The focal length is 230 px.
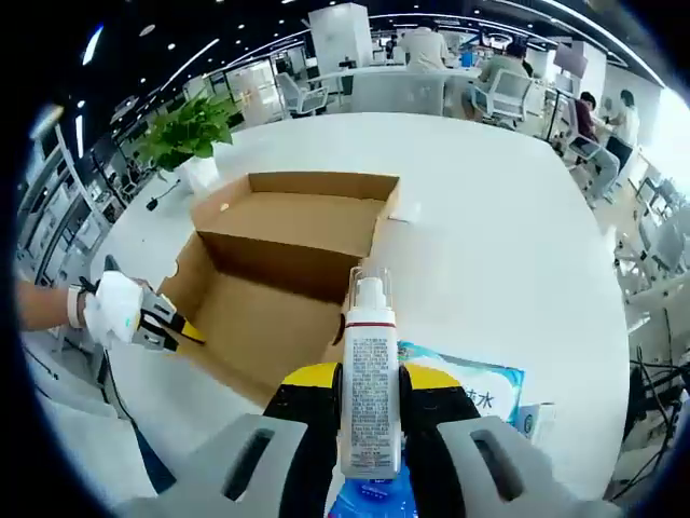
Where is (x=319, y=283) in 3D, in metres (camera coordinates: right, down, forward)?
(-0.048, 0.022, 0.274)

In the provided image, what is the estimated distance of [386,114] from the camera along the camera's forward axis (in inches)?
26.91

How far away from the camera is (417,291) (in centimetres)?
28.5

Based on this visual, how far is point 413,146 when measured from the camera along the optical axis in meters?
0.513

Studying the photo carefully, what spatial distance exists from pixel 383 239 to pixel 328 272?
0.123 m

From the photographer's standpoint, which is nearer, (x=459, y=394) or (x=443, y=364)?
(x=459, y=394)

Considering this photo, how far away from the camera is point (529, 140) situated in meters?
0.528

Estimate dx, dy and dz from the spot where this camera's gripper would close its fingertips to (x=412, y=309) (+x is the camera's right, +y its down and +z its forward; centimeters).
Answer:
(5.4, -0.1, 14.4)

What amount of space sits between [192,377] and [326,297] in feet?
0.805

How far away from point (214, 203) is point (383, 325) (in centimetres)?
36.2

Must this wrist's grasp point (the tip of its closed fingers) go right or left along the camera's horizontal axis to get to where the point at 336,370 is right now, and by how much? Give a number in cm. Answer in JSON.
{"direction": "left", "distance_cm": 2.2}

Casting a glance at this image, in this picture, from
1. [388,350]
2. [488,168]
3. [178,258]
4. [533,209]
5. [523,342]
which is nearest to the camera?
[388,350]

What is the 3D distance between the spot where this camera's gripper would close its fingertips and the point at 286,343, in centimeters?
16.4

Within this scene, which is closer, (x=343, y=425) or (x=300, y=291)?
(x=343, y=425)

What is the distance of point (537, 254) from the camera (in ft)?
0.948

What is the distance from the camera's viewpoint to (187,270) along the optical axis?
27.2 cm

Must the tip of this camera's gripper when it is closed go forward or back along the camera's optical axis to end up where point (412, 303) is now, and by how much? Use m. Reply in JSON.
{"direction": "forward", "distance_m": 0.149}

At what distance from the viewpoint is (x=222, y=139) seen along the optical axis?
50.8 cm

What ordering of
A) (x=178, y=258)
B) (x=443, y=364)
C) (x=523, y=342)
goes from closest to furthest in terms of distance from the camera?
(x=443, y=364)
(x=523, y=342)
(x=178, y=258)

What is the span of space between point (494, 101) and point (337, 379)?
86.65 inches

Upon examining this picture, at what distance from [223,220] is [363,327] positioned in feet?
1.066

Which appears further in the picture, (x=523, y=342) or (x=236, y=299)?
(x=236, y=299)

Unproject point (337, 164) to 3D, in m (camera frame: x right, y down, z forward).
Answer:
(-0.049, -0.231, 0.489)

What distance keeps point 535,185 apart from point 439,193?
264 millimetres

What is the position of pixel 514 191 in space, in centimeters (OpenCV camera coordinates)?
(32.6, -15.3, 37.9)

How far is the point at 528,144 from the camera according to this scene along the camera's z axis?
51.4 centimetres

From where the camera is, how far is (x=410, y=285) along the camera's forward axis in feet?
0.958
